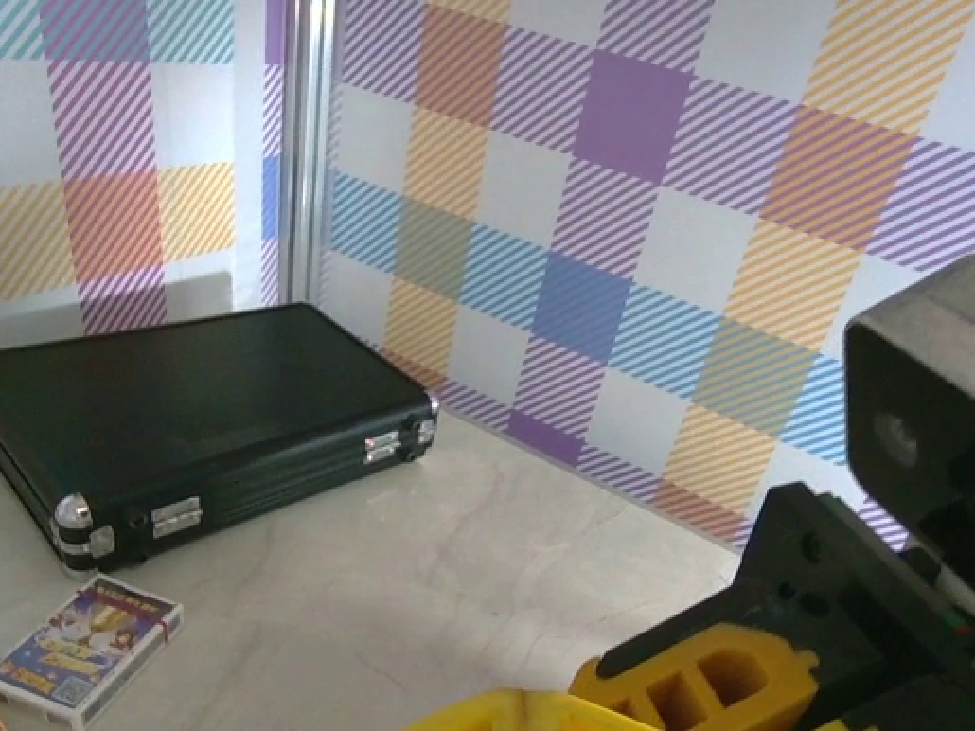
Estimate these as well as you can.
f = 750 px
Input: Longest side of the black case @ (148,440) — how long, in centimeters?
Output: 31.1
Input: Tell me how far into the scene the black case @ (148,440) sits, measured from the camera. I need it in centimeters.
Output: 49.7
